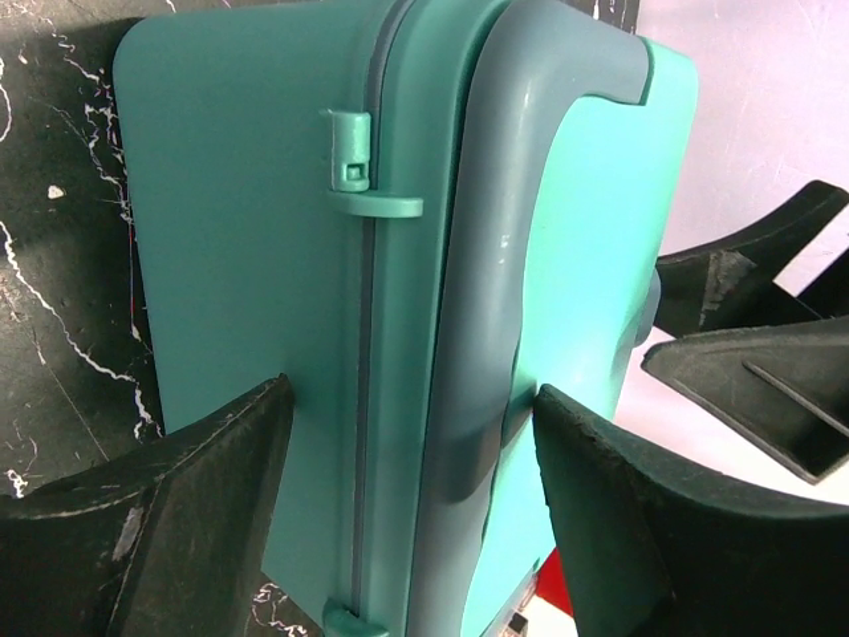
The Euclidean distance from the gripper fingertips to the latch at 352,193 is 0.065 m.
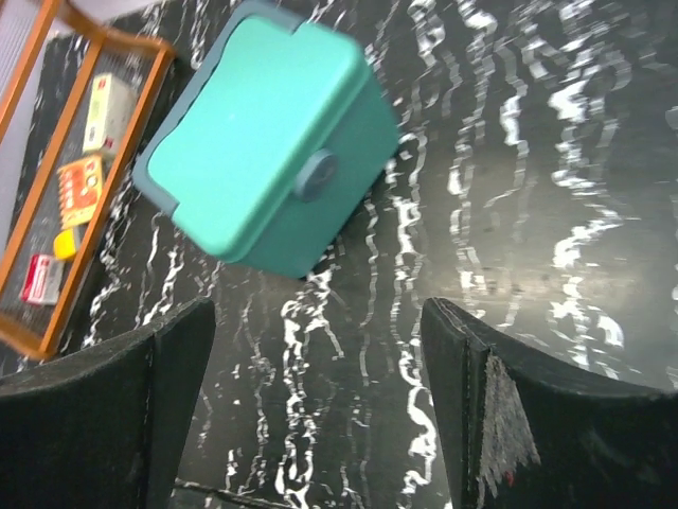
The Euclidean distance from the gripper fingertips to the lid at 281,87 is 0.251 m.
